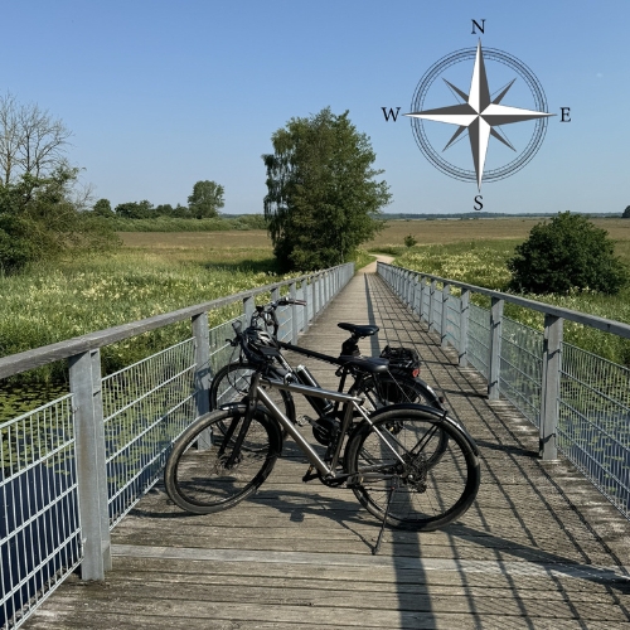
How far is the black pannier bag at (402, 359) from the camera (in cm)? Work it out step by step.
Opposite edges: (380, 355), (420, 365)
Actual span ≈ 25.6 cm
Apparent span = sqrt((420 - 380)^2 + (365 - 355)^2) = 41 px
Focal length ≈ 700 px
Depth = focal length * actual span / apparent span = 700 * 25.6 / 41 = 437.1 cm
